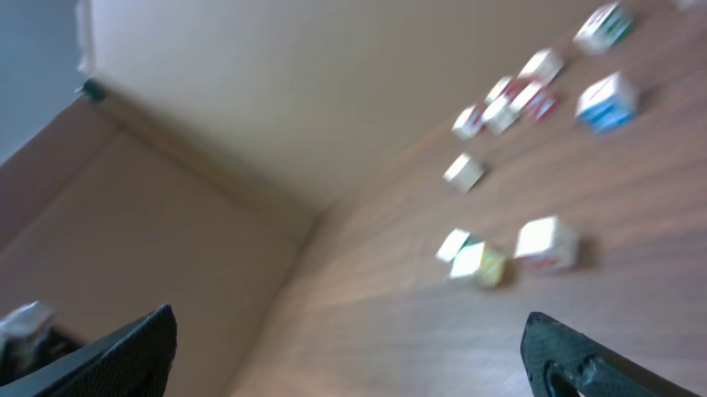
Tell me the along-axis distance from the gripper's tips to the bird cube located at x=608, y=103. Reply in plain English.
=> Looking down the gripper's axis, the fingertips are behind the bird cube located at x=608, y=103 by 25.2 centimeters.
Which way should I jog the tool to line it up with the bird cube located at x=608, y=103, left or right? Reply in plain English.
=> Compared with the jaws, the bird cube located at x=608, y=103 is off to the right.
